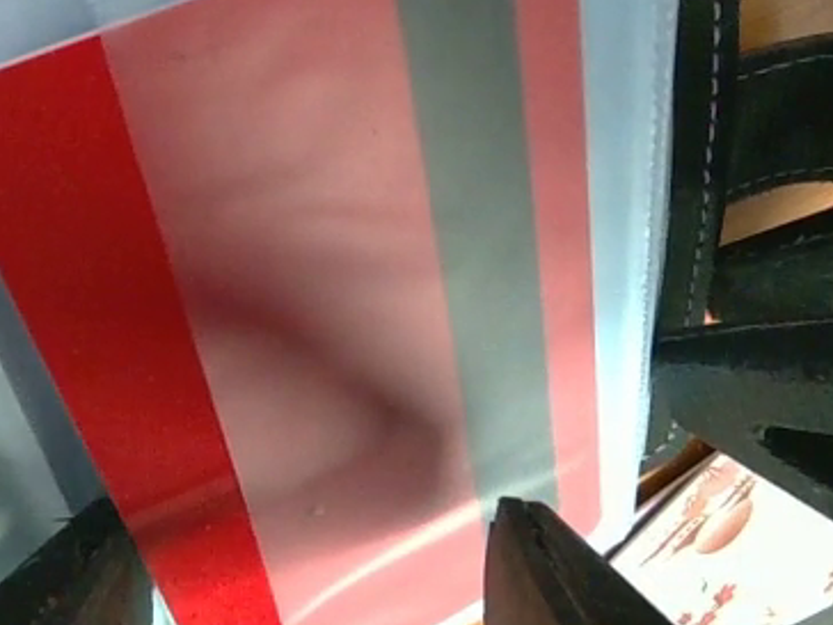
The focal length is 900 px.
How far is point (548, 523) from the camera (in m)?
0.086
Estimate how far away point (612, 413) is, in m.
0.110
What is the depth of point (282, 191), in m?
0.077
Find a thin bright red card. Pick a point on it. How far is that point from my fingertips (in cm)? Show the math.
Where the fingertips would meet: pixel (319, 549), depth ~ 9.5 cm
Thin bright red card: pixel (282, 209), depth ~ 7.7 cm
Ahead = object depth - fingertip depth = 7.7 - 9.5 = -1.8 cm
Right of the fingertips ~ -0.3 cm
Down from the fingertips ~ -3.6 cm
Straight-line distance = sqrt(ahead**2 + right**2 + down**2) = sqrt((-1.8)**2 + (-0.3)**2 + (-3.6)**2) = 4.0 cm
